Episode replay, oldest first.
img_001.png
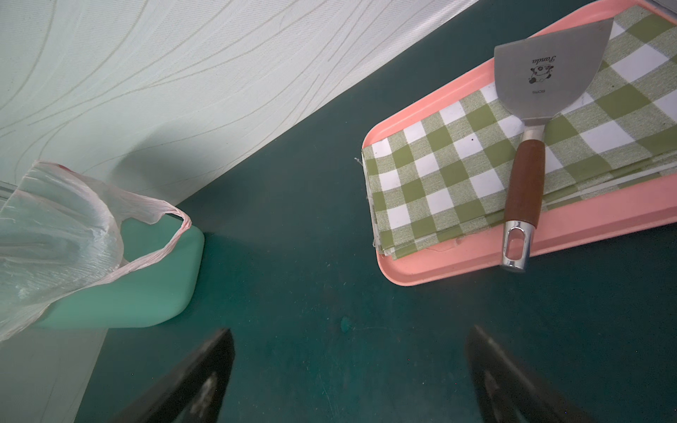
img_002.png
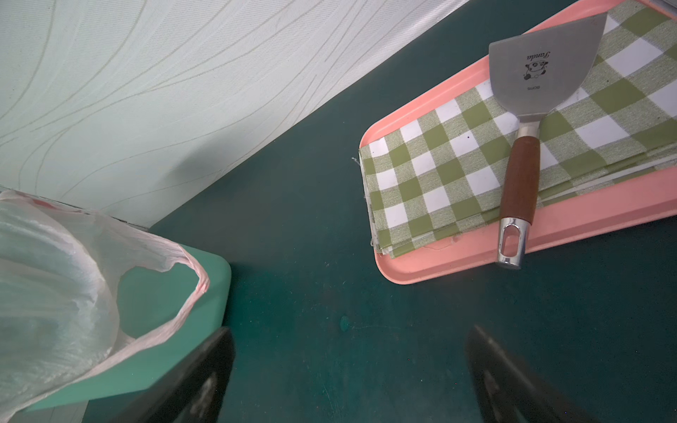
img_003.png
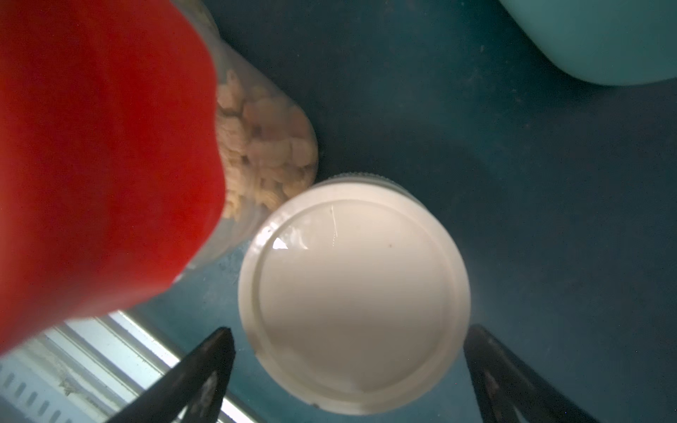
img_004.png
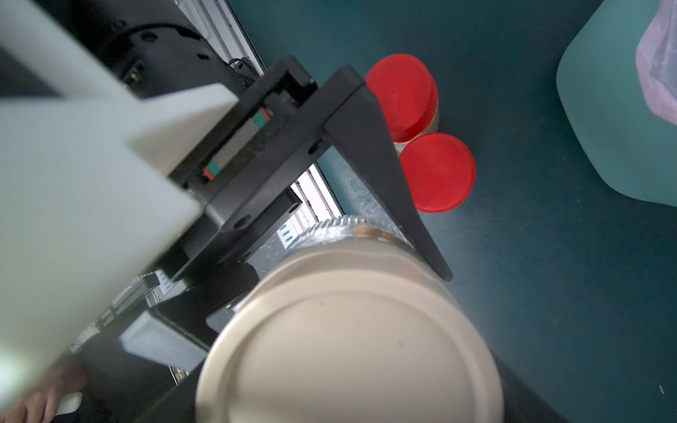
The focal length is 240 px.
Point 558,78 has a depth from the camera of 27.2 centimetres.
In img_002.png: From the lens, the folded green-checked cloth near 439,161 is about 27.7 centimetres away.
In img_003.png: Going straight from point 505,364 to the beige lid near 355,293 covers 5.0 centimetres.
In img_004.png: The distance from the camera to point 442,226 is 33.1 centimetres.
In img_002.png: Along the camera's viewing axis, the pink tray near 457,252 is 23.2 centimetres out.
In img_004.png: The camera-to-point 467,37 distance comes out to 30.4 centimetres.
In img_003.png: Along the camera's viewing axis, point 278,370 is 8.5 centimetres out.
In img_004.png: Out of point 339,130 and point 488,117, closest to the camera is point 339,130.
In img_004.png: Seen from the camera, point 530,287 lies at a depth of 29.7 centimetres.
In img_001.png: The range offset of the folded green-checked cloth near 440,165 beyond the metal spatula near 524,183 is 7.6 centimetres.
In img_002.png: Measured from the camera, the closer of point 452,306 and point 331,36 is point 452,306.
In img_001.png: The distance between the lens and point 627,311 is 16.5 centimetres.
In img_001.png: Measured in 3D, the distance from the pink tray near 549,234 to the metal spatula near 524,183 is 4.4 centimetres.
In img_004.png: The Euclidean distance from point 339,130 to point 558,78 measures 33.1 centimetres.
